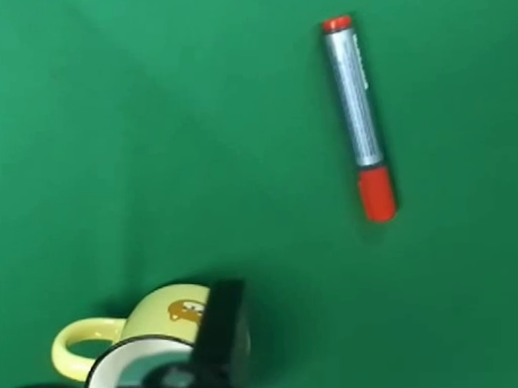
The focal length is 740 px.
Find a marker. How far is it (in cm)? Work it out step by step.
Pixel: (356, 107)
Endpoints: (337, 17), (383, 222)
Size in pixels = √((383 - 337)² + (222 - 17)²) = 210 px
True size ≈ 12.8 cm
Depth = focal length · true size / size in pixels = 740 · 12.8 / 210 = 45.1 cm
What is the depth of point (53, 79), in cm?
46.1
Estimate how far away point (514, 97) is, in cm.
44.9
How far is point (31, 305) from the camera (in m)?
0.522
